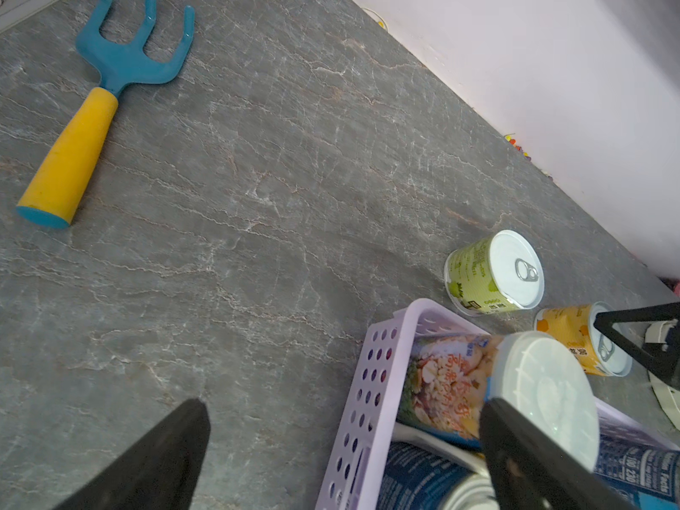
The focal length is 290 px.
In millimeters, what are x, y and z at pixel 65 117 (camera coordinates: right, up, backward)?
(-206, 97, -213)

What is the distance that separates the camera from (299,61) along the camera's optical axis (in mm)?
321

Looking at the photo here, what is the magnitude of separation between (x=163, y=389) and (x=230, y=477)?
7.2 centimetres

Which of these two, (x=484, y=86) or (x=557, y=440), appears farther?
(x=484, y=86)

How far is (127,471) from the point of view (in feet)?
0.231

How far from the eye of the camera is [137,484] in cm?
7.2

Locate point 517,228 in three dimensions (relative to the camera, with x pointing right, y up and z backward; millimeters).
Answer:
(249, 36, -404)

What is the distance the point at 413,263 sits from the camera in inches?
12.25

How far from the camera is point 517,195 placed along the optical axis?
0.426 m

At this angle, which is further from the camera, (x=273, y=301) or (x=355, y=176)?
(x=355, y=176)

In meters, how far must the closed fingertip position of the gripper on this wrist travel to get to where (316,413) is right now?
0.153

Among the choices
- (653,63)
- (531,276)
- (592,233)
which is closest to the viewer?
(531,276)

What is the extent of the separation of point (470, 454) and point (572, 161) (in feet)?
1.693

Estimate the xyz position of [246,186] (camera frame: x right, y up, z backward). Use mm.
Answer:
(-84, 57, -257)

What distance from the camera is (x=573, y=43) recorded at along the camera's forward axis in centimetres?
36.4

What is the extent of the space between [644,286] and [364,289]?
22.50 inches

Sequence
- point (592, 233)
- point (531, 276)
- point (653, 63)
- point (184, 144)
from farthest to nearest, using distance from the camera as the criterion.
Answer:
point (592, 233), point (653, 63), point (531, 276), point (184, 144)

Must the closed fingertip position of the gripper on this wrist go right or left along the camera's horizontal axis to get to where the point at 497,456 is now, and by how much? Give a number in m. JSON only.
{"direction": "right", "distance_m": 0.045}

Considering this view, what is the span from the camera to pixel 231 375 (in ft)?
0.701

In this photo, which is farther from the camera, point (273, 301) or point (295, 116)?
point (295, 116)

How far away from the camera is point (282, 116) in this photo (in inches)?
11.51

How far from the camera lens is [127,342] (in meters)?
0.194

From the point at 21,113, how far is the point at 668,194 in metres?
0.793

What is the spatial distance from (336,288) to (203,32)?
27.0 cm

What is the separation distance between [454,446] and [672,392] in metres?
0.516

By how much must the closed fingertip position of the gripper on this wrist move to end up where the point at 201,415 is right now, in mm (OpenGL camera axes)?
(-50, -5, -8)

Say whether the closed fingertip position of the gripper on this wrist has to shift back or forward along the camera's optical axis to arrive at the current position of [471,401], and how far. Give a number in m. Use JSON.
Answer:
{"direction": "forward", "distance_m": 0.047}
